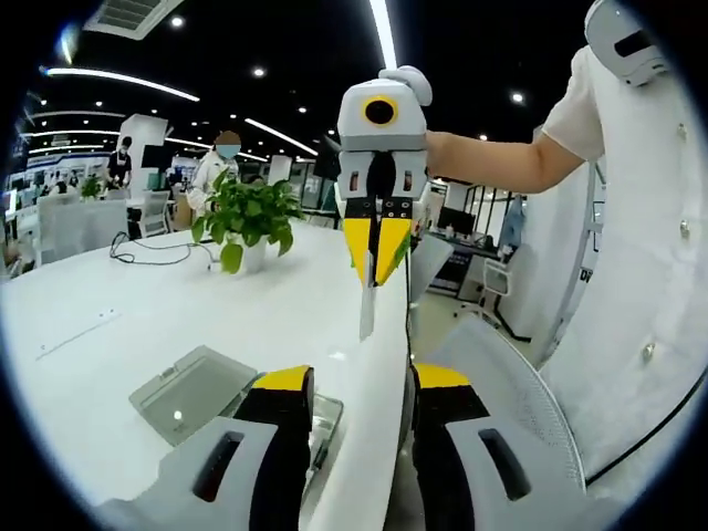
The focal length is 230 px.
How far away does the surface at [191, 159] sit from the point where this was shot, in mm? ~4034 millimeters.
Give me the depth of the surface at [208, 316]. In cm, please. ~40.0 centimeters.
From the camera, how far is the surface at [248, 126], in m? ~4.376 meters.
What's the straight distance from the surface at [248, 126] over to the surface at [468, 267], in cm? ~545.6 centimeters.
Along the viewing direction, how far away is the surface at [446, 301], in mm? ~2726 millimeters.
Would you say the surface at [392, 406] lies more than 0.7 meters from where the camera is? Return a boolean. False
